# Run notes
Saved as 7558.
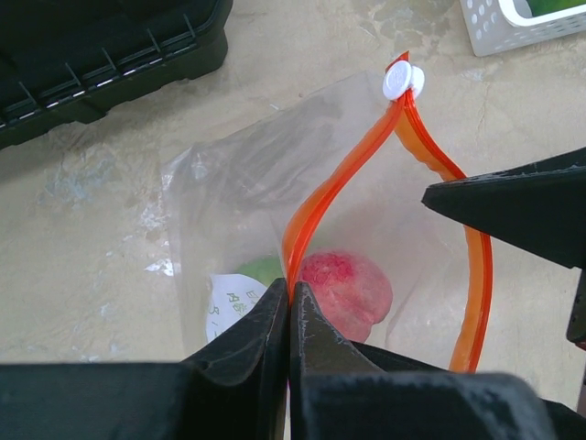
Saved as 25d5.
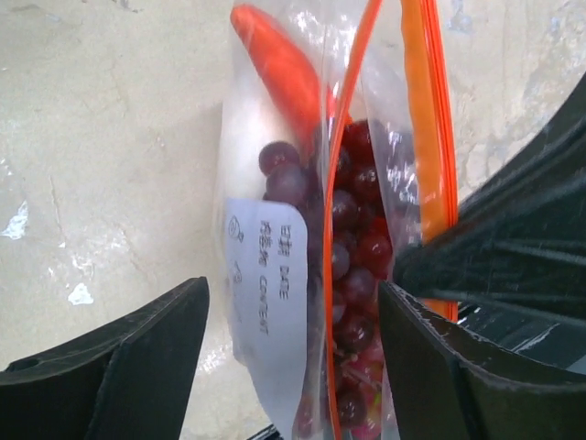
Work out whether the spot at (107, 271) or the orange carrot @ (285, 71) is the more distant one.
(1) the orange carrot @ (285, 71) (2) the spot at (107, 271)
2
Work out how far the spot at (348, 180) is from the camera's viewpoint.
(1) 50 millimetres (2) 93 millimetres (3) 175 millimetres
3
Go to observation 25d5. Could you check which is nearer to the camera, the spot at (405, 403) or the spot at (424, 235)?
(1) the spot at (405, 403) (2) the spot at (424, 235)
1
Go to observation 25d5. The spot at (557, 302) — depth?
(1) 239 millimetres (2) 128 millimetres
2
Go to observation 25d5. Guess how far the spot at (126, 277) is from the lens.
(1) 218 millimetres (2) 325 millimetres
2
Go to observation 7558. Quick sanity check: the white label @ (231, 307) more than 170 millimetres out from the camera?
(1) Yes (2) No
1
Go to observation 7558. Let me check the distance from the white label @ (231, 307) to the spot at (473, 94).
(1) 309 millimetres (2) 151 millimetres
1
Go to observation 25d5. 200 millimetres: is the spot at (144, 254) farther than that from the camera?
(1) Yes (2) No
1
